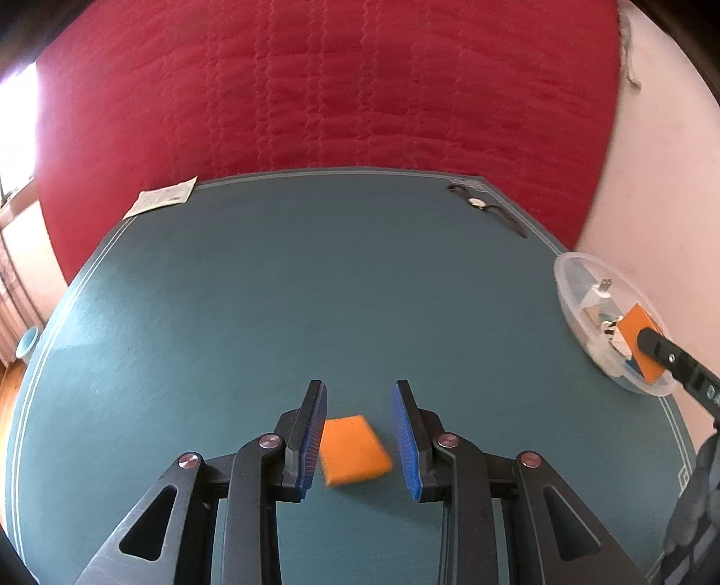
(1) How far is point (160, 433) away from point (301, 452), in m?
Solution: Estimated: 0.140m.
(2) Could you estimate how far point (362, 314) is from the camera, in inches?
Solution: Roughly 9.0in from the viewpoint.
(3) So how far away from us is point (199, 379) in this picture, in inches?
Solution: That's 6.8in.
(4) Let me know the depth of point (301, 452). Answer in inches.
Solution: 3.0in or so.
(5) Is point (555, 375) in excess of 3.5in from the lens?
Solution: yes
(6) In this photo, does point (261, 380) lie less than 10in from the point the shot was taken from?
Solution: yes
